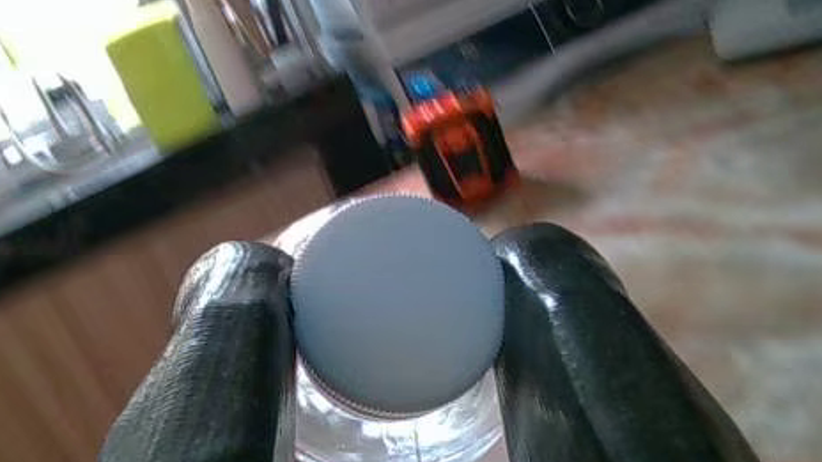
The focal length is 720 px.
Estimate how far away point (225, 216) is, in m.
1.104
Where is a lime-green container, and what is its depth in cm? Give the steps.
Location: (151, 59)
Opposite edges: (126, 89), (193, 65)
Size in pixels = sqrt((193 - 126)**2 + (89 - 65)**2) = 71 px
True size ~ 11.1 cm
Distance from the camera = focal length * true size / size in pixels = 720 * 11.1 / 71 = 112.6 cm
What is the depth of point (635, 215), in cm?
49.7
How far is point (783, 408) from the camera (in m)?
0.292
